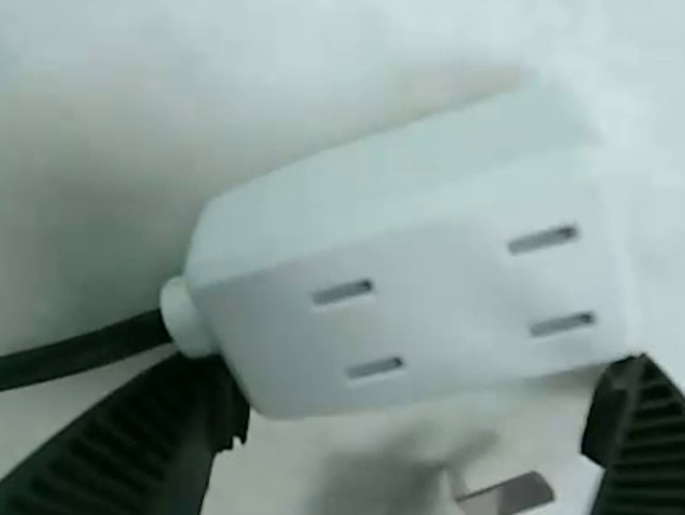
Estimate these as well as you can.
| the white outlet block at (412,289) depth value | 0.09 metres |
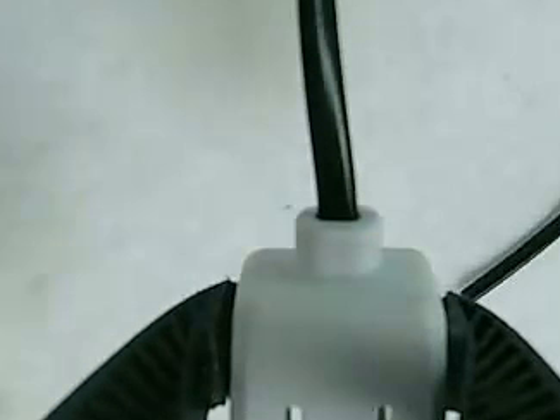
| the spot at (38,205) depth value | 0.19 metres |
